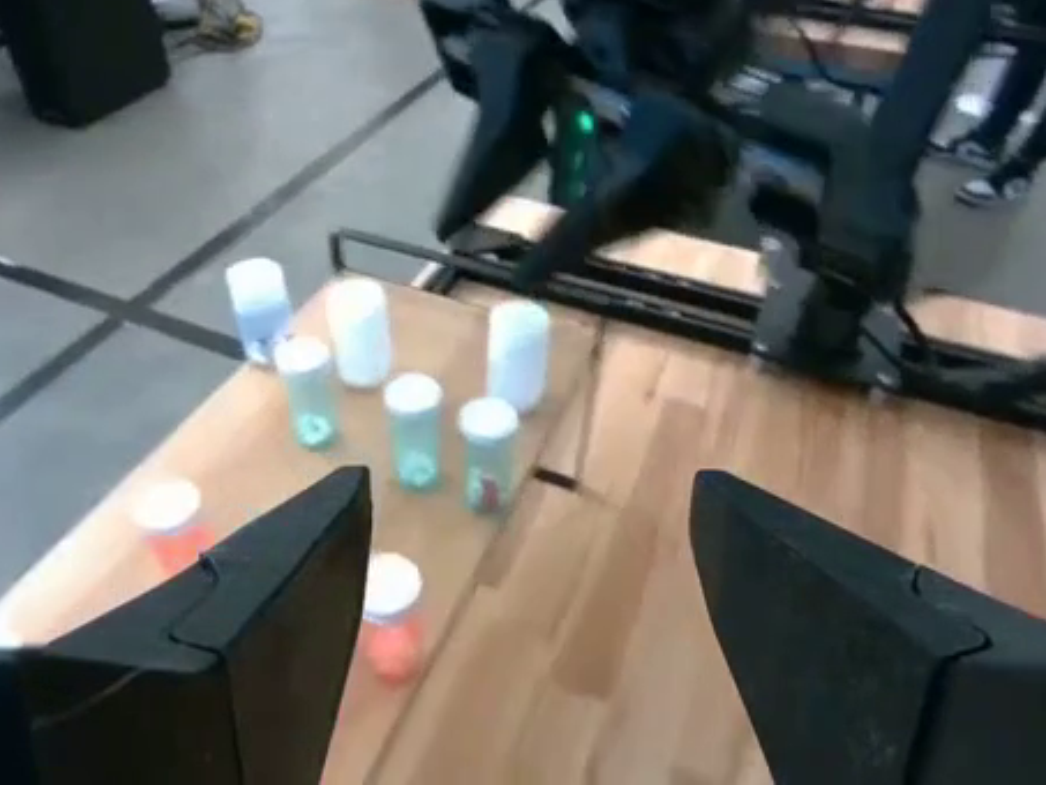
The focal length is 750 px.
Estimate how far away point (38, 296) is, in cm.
224.0
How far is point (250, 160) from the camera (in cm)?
290.8
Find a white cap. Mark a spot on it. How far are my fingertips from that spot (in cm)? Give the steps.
Where the fingertips would meet: at (547, 506), depth ≈ 11.0 cm
White cap: at (393, 576), depth ≈ 28.8 cm
Ahead = object depth - fingertip depth = 28.8 - 11.0 = 17.8 cm
Right of the fingertips ≈ -4.3 cm
Down from the fingertips ≈ 5.8 cm
Distance = sqrt(ahead^2 + right^2 + down^2) = sqrt(17.8^2 + (-4.3)^2 + 5.8^2) = 19.2 cm
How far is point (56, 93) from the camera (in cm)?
298.5
